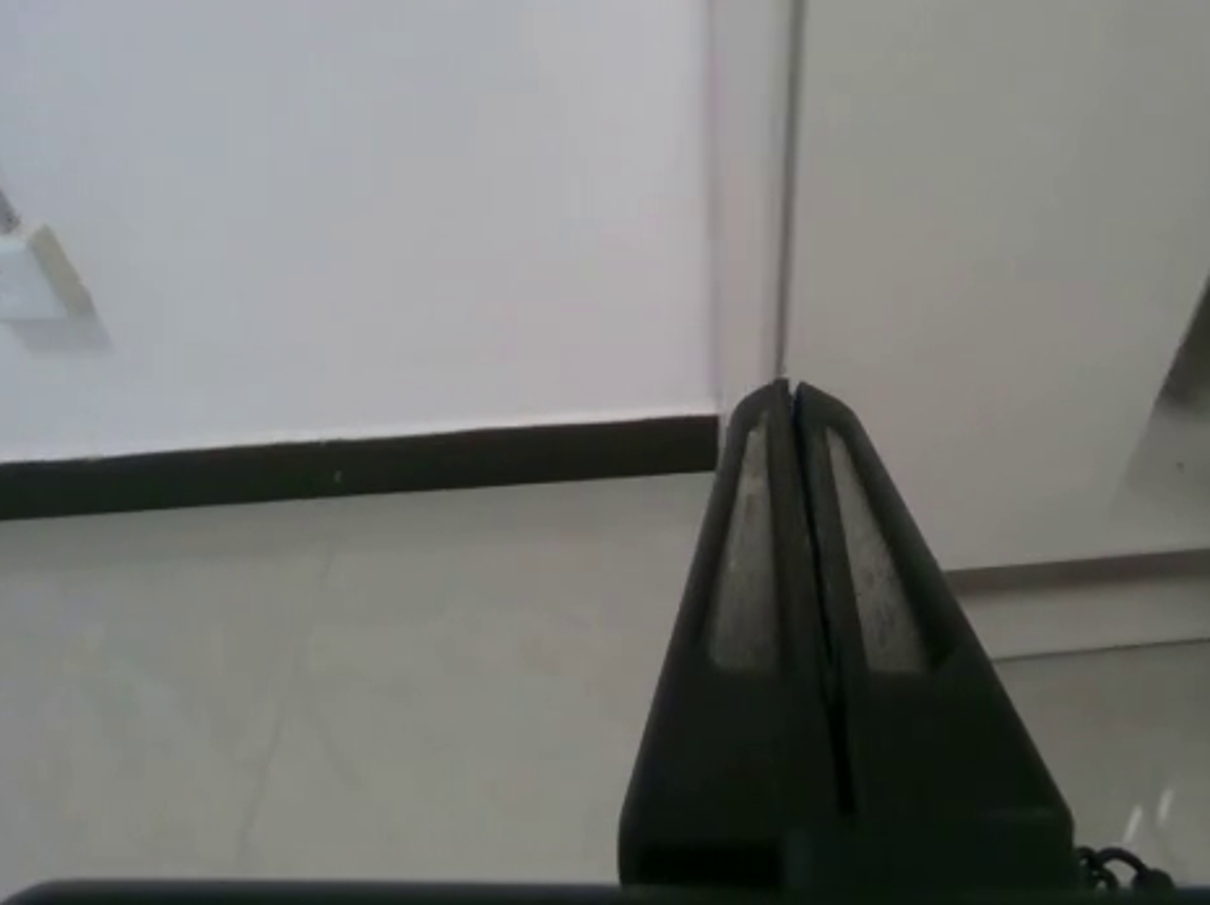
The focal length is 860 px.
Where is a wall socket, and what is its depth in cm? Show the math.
Location: (3, 276)
Edge pixels: (5, 235), (16, 321)
Size in pixels = √((16 − 5)² + (321 − 235)²) = 87 px
Physical size ≈ 5.6 cm
Depth = focal length × physical size ÷ size in pixels = 860 × 5.6 ÷ 87 = 55.4 cm
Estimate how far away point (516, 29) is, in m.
0.501
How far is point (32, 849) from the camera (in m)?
0.497
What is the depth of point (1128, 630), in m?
0.610
